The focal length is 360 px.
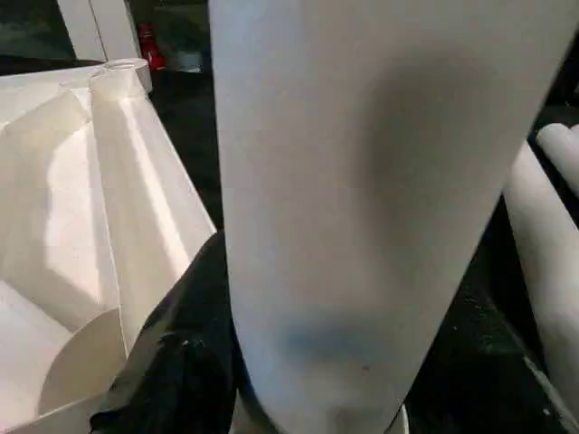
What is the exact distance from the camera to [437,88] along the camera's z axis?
0.039m

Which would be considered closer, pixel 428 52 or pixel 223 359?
pixel 428 52

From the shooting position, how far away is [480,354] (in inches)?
2.44

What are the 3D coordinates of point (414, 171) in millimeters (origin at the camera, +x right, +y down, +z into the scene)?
(16, -6, 44)

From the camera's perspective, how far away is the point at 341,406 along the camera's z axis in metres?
0.071

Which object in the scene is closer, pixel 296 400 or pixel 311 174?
pixel 311 174

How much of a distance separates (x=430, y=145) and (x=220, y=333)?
0.050 metres

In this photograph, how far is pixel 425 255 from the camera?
52 millimetres

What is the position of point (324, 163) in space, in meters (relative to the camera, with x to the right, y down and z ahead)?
(0.005, -0.007, 0.044)

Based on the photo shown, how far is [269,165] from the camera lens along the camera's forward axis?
4.7 cm

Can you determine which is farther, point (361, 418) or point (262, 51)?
point (361, 418)

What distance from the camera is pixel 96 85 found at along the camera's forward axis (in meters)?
0.421

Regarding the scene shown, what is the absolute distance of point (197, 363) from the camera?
0.063m

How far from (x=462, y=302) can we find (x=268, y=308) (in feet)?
0.133

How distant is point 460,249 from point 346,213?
0.80 inches

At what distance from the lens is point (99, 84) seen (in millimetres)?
423

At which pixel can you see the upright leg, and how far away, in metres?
(363, 199), 0.046 metres
